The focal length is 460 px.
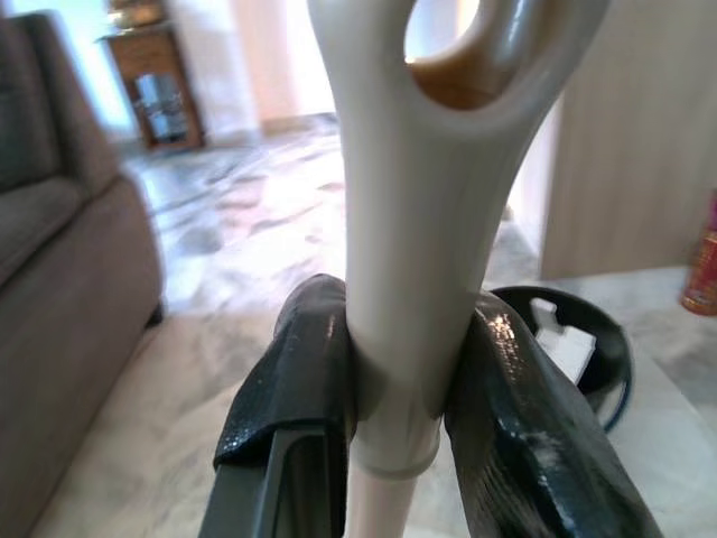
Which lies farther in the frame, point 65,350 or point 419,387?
point 65,350

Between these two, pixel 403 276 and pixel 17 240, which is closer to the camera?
pixel 403 276

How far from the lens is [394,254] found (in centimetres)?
6.2

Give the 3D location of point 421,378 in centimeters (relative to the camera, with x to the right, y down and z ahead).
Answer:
(1.0, 1.8, 7.5)

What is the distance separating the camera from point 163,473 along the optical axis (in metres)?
0.903

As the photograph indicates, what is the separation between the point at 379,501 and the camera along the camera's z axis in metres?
0.106

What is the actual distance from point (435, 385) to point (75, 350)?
0.999 m

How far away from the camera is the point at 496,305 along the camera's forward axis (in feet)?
0.281

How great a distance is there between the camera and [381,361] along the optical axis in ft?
0.244

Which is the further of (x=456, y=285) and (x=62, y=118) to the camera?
(x=62, y=118)

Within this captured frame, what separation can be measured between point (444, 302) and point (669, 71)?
1.172 m

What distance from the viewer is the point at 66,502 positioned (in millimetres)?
880

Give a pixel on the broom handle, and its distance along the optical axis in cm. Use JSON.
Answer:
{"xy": [420, 225], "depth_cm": 6.0}

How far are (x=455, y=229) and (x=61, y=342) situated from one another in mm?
995

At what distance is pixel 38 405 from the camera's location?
814mm

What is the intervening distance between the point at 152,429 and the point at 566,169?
3.656 feet

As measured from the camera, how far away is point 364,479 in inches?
3.95

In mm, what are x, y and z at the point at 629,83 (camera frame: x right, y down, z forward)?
(575, -397, 965)
